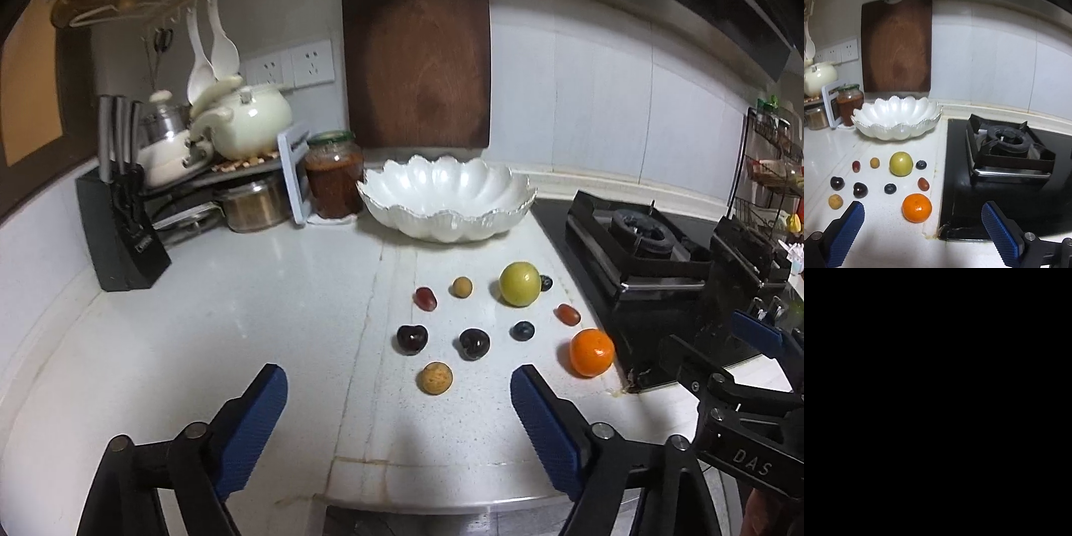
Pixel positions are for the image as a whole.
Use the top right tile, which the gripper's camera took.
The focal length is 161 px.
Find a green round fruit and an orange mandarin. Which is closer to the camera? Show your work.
Green round fruit: pixel (901, 164), depth ~ 30.5 cm
Orange mandarin: pixel (917, 208), depth ~ 22.2 cm
Depths: 22.2 < 30.5
Closer: orange mandarin
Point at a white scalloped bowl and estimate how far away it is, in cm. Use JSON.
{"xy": [879, 131], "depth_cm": 37.9}
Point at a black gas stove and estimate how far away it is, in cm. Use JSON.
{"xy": [1009, 146], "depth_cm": 32.1}
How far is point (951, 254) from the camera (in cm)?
18.8
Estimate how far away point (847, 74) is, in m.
0.575
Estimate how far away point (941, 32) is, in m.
0.438
